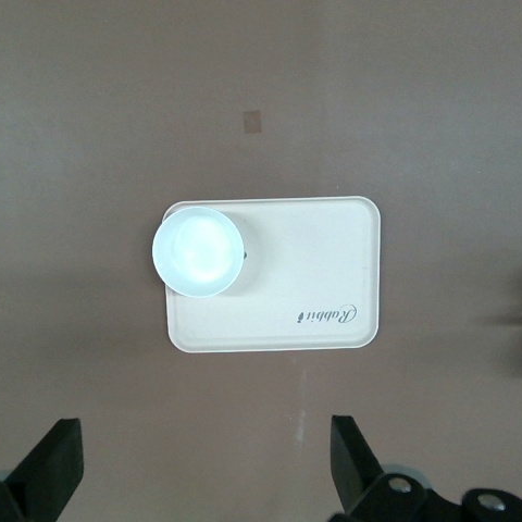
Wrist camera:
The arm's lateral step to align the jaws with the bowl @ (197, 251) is four centimetres to the left.
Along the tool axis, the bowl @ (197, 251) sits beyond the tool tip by forty-two centimetres.
